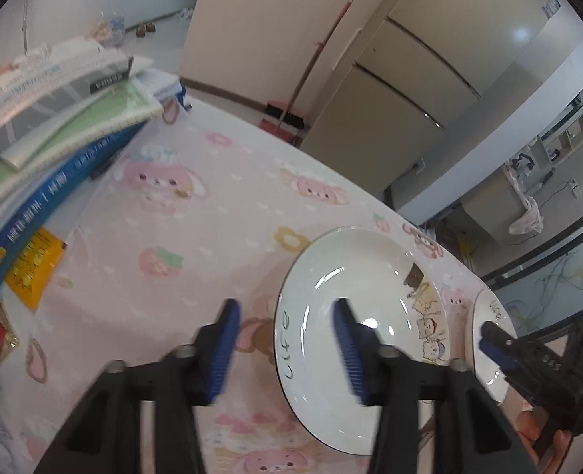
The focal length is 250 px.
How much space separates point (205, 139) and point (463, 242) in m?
2.531

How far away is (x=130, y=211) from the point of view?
16.5 cm

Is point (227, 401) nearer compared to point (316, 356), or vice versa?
point (227, 401)

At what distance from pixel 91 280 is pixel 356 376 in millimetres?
174

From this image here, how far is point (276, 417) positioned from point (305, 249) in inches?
5.12

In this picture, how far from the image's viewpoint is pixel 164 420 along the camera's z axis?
43 mm

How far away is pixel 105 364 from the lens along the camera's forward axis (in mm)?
110

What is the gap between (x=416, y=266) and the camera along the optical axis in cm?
24.2

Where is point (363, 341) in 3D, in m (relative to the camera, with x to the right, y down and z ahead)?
(0.027, 0.039, 0.084)

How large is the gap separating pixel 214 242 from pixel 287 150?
15.1cm

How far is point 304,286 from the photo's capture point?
189mm

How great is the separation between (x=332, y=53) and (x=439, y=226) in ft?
5.365

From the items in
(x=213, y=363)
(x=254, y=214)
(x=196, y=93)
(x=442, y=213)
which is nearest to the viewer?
(x=213, y=363)

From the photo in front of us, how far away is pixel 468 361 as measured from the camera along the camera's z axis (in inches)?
9.15

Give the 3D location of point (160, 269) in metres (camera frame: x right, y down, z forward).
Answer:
(-0.094, 0.023, 0.158)

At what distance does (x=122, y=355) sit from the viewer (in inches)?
4.66

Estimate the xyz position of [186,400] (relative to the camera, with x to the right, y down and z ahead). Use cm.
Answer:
(-2.9, 4.5, 5.2)

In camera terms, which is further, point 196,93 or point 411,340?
point 196,93

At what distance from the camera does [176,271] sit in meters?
0.163

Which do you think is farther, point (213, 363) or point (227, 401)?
point (227, 401)

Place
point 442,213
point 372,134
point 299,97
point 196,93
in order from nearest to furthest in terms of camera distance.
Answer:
point 372,134 → point 299,97 → point 196,93 → point 442,213

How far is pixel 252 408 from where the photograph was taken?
0.139 m

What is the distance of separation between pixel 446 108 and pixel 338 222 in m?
0.967
